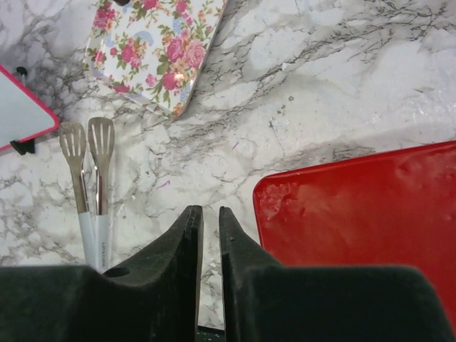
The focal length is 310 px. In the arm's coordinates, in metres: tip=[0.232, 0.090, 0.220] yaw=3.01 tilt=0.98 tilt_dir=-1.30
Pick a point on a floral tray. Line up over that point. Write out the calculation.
Floral tray: pixel (151, 38)
Where the gripper would land: (297, 193)
Gap right in the picture ~ -0.218 m
Gap up in the picture ~ 0.204 m
Picture right, in the arm's axes = (cos(yaw), sin(yaw)) = (cos(3.01), sin(3.01)) = (-0.991, 0.131)
Picture up, in the arm's axes = (-sin(yaw), cos(yaw)) = (-0.131, -0.991)
Move = gap right * picture right + gap up * picture up = -0.218 * (-0.991, 0.131) + 0.204 * (-0.131, -0.991) = (0.189, -0.231) m
New position = tip + move = (0.232, 0.090) + (0.189, -0.231) = (0.421, -0.141) m
Distance to move = sqrt(0.189**2 + (-0.231)**2) = 0.298 m
Lined up already (within 0.02 m)? 0.298 >= 0.02, so no
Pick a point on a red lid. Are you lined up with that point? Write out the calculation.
Red lid: pixel (407, 206)
Where the gripper would land: (297, 193)
Gap right in the picture ~ 0.085 m
Gap up in the picture ~ -0.008 m
Picture right, in the arm's axes = (cos(yaw), sin(yaw)) = (cos(3.01), sin(3.01)) = (-0.991, 0.131)
Picture up, in the arm's axes = (-sin(yaw), cos(yaw)) = (-0.131, -0.991)
Move = gap right * picture right + gap up * picture up = 0.085 * (-0.991, 0.131) + (-0.008) * (-0.131, -0.991) = (-0.083, 0.019) m
New position = tip + move = (0.232, 0.090) + (-0.083, 0.019) = (0.149, 0.109) m
Distance to move = sqrt((-0.083)**2 + 0.019**2) = 0.085 m
Lined up (within 0.02 m)? 0.085 >= 0.02, so no
